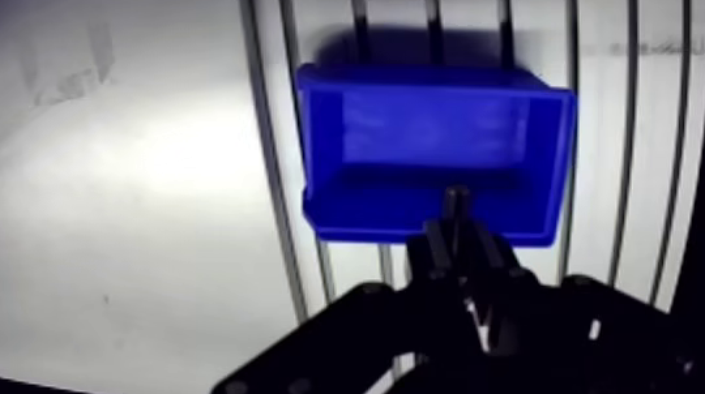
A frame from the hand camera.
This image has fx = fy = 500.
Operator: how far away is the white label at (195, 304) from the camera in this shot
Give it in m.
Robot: I can't answer that: there isn't a white label in the photo.
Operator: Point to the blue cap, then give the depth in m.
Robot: I don't see the blue cap anywhere in the frame.
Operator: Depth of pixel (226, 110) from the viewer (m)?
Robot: about 0.351 meters
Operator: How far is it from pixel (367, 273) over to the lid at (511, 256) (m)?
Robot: I can't spot any lid.
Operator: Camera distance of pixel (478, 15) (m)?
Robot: about 0.320 meters
